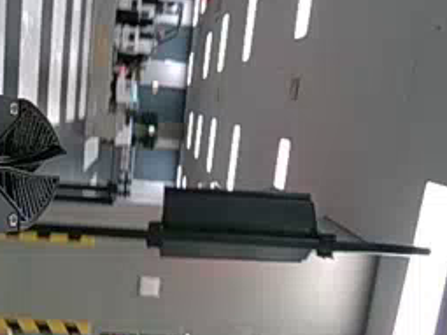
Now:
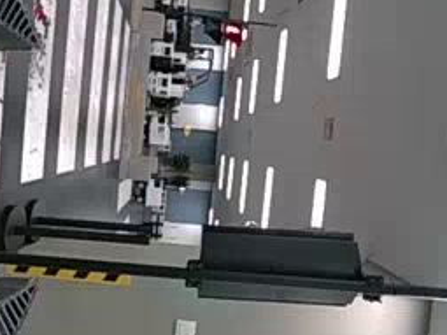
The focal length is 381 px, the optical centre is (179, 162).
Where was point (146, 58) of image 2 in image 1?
[112, 10]
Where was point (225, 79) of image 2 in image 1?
[194, 35]
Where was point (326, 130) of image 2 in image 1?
[292, 90]
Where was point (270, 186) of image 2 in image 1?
[237, 145]
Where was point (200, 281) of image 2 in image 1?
[162, 241]
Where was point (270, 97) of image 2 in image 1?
[239, 55]
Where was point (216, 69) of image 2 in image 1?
[185, 24]
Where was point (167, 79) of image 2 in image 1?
[134, 34]
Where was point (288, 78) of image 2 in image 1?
[257, 35]
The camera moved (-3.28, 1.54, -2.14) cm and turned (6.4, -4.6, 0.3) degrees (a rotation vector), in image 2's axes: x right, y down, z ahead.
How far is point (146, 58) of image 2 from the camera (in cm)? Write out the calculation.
Match in image 1: (112, 10)
Lens distortion: small
Without the rotation = (112, 10) rotated by (-6.4, 4.6, -0.3) degrees = (144, 59)
Shift in x = 144 - 146 = -2 px, too small to triangulate
Depth ≈ 654.7 cm
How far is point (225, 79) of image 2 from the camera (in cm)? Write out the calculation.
Match in image 1: (194, 35)
Lens distortion: small
Without the rotation = (194, 35) rotated by (-6.4, 4.6, -0.3) degrees = (223, 80)
Shift in x = 223 - 225 = -2 px, too small to triangulate
Depth ≈ 1029.7 cm
